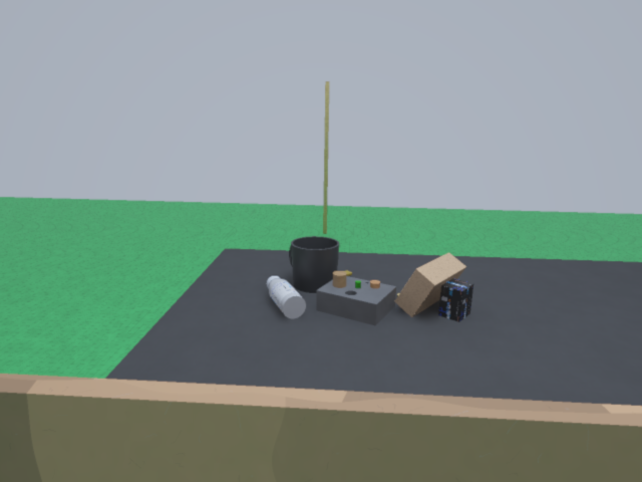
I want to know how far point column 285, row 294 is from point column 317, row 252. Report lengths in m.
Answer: Approximately 0.122 m
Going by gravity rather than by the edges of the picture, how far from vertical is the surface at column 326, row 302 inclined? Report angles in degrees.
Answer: Approximately 0°
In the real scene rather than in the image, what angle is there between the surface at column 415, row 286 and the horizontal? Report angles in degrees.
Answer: Approximately 90°
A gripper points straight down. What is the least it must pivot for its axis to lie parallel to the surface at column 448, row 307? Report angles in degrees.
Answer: Approximately 0°
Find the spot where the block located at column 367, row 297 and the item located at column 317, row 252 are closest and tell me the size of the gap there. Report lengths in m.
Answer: Approximately 0.021 m
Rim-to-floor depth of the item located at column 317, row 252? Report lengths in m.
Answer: Approximately 0.087 m
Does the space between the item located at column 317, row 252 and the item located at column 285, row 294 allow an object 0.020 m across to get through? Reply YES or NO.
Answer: YES
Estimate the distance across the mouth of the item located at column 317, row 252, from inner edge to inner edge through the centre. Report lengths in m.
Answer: Approximately 0.091 m
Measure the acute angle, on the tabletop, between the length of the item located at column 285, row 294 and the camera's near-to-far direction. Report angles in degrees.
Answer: Approximately 23°
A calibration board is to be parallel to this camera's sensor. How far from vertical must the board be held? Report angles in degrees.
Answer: Approximately 16°
